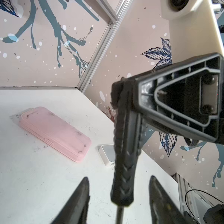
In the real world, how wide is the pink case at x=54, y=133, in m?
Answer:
0.089 metres
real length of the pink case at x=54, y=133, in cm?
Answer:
21.2 centimetres
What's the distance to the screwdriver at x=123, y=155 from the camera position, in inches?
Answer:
3.1 inches
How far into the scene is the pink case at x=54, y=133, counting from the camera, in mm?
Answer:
355 millimetres
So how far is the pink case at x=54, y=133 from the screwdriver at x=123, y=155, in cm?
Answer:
33.4 centimetres
